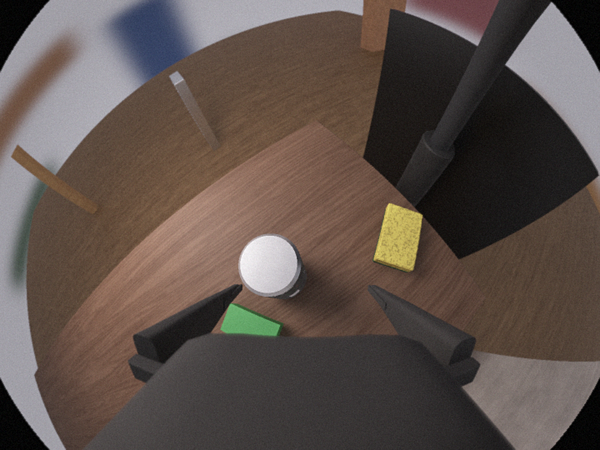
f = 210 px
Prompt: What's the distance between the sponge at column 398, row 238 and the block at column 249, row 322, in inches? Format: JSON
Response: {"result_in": 10.4}

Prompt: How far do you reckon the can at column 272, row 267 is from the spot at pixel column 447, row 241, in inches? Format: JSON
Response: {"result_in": 27.4}

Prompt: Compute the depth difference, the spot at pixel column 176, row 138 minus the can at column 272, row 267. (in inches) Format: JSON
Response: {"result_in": 54.8}

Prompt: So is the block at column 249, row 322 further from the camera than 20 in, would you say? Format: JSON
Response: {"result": false}

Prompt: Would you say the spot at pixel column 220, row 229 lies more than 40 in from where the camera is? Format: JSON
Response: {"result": false}

